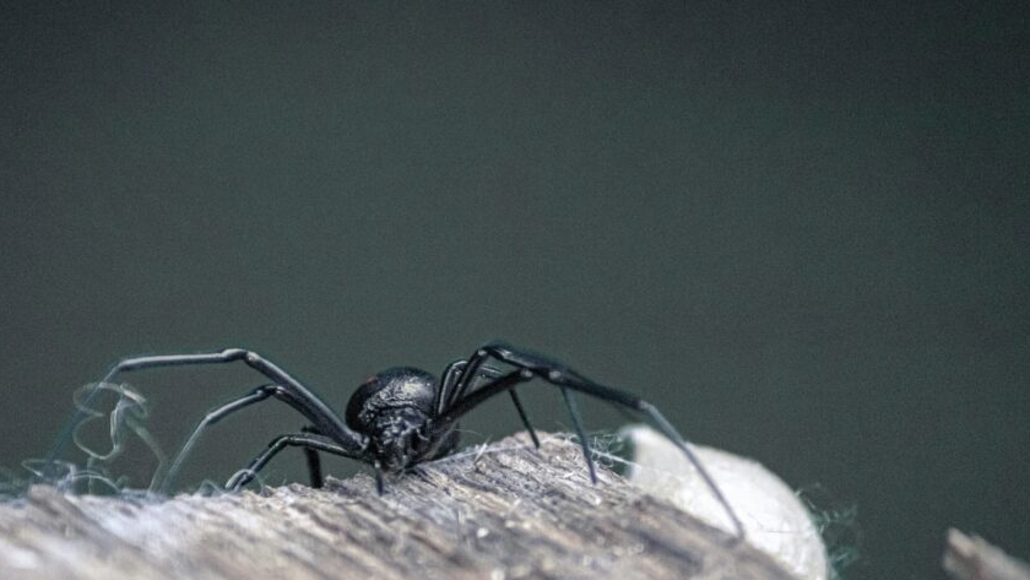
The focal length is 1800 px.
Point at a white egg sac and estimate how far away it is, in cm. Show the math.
Pixel: (743, 494)
Opposite edges: (621, 432), (827, 558)
Apparent size = √((827 − 621)² + (558 − 432)²) = 241 px
Physical size ≈ 1.4 cm
Distance from the camera = focal length × physical size ÷ apparent size = 1800 × 1.4 ÷ 241 = 10.5 cm
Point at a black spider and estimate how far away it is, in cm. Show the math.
Pixel: (396, 413)
Opposite edges: (75, 413), (682, 438)
Apparent size = √((682 − 75)² + (438 − 413)²) = 608 px
Physical size ≈ 3.5 cm
Distance from the camera = focal length × physical size ÷ apparent size = 1800 × 3.5 ÷ 608 = 10.4 cm
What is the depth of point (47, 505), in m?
0.08
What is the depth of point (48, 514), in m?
0.08
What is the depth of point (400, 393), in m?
0.11
